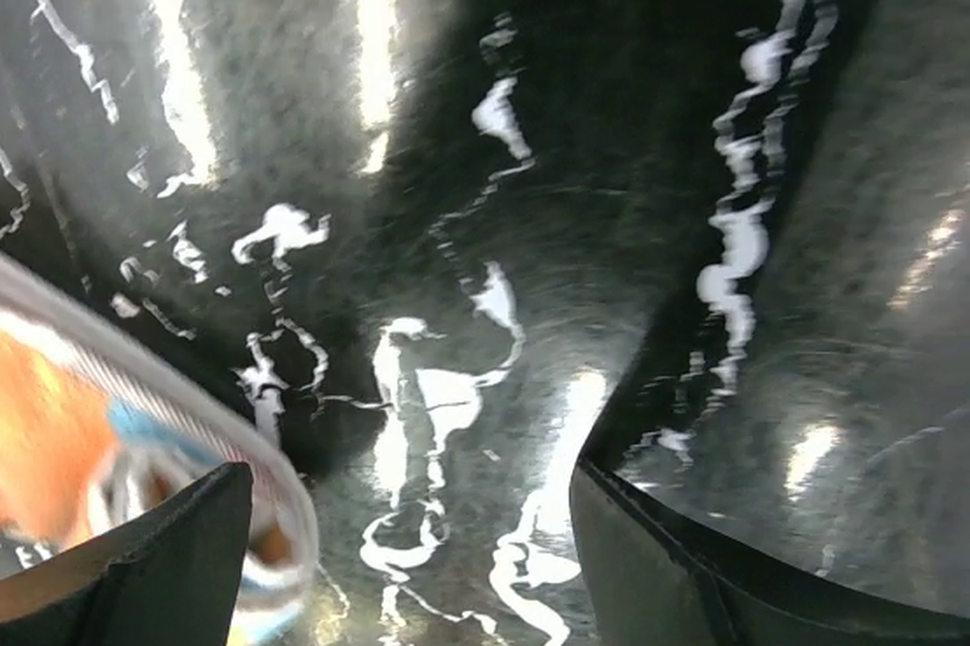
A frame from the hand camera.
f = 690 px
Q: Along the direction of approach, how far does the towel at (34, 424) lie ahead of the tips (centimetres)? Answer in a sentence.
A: In the pointing direction, the distance still to close between the jaws and the towel at (34, 424) is 2.8 centimetres.
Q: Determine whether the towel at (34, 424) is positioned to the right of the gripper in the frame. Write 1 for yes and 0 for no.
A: 0
